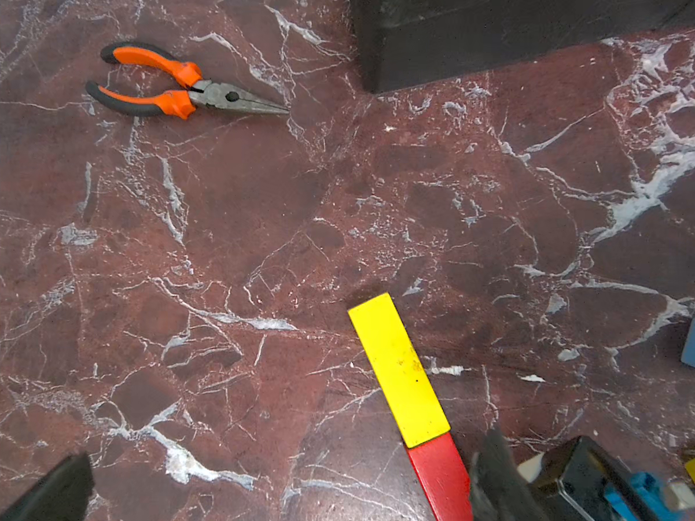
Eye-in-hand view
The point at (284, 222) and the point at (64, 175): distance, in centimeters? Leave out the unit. 18.6
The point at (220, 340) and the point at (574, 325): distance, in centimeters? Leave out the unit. 24.3
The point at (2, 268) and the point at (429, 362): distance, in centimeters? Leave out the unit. 33.7
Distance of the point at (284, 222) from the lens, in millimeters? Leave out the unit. 287
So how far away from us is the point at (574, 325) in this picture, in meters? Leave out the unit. 0.292
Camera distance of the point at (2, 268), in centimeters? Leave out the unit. 27.0
